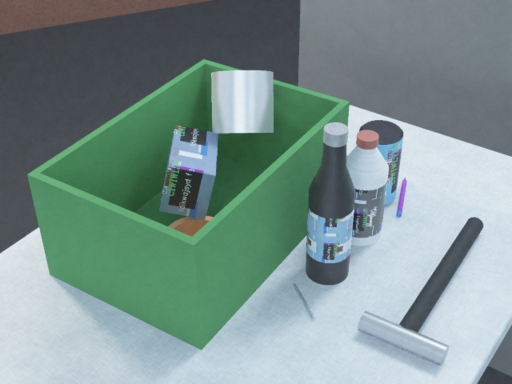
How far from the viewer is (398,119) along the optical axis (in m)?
1.586

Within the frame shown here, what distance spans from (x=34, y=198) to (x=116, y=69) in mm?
2115

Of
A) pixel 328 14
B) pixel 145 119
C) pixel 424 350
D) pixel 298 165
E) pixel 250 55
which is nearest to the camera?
pixel 424 350

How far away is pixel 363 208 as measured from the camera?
1.065 m

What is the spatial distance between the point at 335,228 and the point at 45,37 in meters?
2.593

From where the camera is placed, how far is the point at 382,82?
1563 millimetres

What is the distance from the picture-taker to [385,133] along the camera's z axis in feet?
3.688

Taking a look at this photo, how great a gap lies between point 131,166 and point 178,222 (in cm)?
12.3

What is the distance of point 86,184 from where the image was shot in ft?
3.437

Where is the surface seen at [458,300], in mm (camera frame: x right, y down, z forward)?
(270, 144, 1014)

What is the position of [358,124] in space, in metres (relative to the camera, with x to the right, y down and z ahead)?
(0.185, -0.122, 1.380)

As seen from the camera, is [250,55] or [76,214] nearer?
[76,214]

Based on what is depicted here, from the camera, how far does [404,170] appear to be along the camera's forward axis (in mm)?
1260

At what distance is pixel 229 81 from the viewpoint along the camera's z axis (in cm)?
108.3

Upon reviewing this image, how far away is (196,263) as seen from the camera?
2.834ft

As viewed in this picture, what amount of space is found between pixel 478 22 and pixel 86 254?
833 millimetres

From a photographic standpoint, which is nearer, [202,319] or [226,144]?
[202,319]
